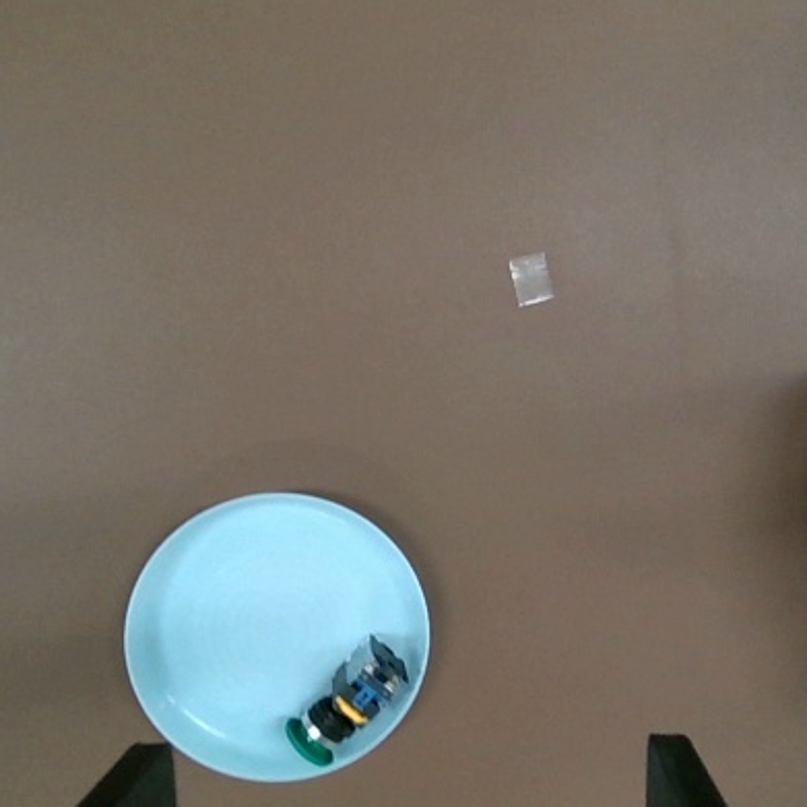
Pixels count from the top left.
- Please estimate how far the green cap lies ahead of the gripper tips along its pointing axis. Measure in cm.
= 31.7
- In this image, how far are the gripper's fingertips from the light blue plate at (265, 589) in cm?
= 36.2
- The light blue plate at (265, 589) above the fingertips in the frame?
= yes
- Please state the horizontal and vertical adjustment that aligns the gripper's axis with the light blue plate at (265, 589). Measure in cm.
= left by 11.8 and down by 5.4
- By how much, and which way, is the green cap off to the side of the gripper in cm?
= left by 9.4
